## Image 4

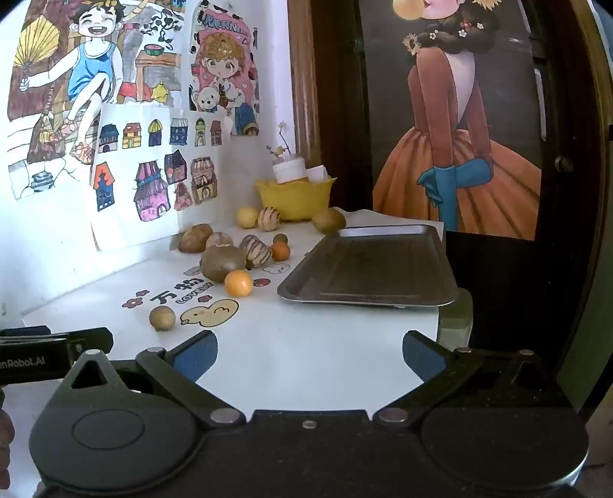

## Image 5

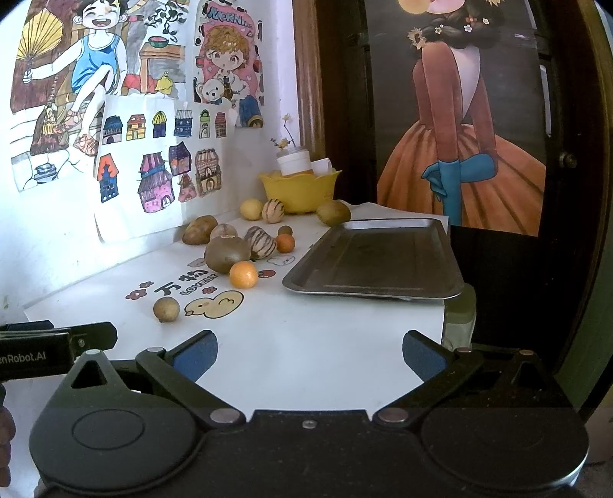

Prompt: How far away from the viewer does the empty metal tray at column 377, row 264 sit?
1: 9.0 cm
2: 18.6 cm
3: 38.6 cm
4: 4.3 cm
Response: 3

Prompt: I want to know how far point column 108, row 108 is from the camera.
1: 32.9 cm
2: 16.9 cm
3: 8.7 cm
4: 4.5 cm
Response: 1

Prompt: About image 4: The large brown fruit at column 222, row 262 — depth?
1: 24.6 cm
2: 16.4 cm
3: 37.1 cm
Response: 3

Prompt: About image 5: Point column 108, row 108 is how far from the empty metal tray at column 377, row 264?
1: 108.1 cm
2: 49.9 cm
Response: 2

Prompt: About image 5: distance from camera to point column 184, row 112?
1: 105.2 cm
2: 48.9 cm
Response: 2

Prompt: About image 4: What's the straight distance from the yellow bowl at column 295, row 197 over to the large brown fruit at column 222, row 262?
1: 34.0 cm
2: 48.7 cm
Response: 1

